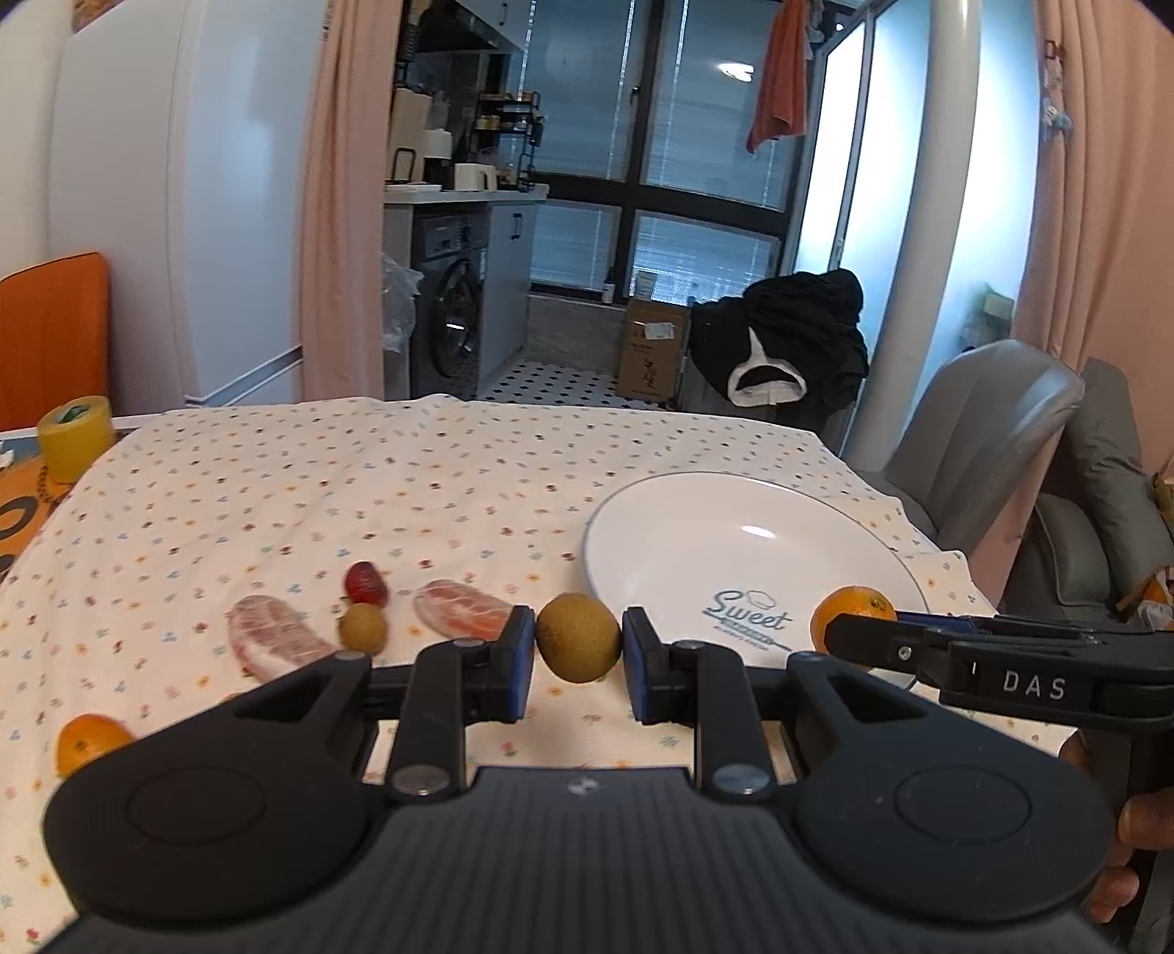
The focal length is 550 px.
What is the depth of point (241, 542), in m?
0.295
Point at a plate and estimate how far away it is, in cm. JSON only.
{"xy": [731, 561], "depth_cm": 34.1}
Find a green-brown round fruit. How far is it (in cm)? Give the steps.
Location: (577, 637)
Edge pixels: (546, 605), (610, 669)
Size in pixels = sqrt((610 - 546)**2 + (669 - 605)**2) = 91 px
True size ~ 2.4 cm
Depth = focal length * true size / size in pixels = 550 * 2.4 / 91 = 14.5 cm
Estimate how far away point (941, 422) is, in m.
1.054
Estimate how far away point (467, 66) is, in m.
2.125
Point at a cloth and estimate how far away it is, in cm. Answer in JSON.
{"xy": [780, 111], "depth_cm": 154.4}
